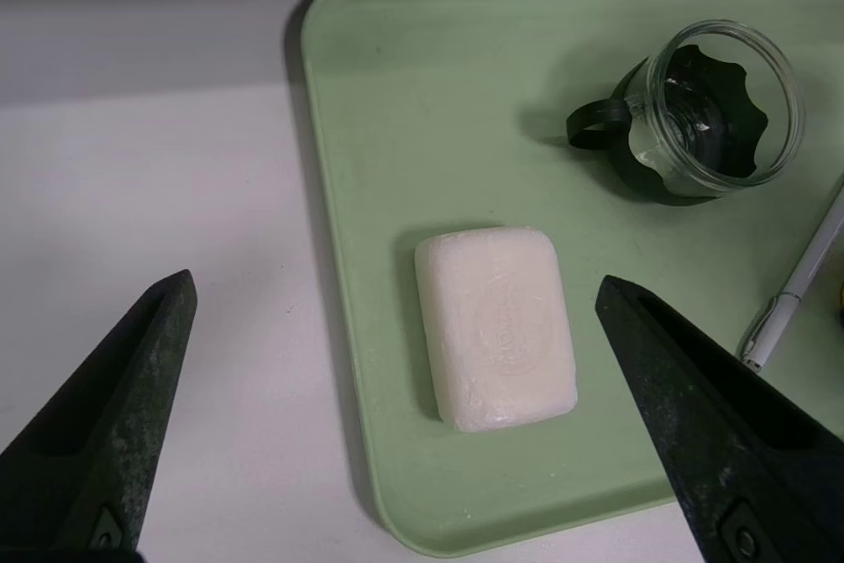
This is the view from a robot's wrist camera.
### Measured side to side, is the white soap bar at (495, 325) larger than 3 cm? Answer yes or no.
Yes.

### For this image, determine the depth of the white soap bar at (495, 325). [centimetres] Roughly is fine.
23 cm.

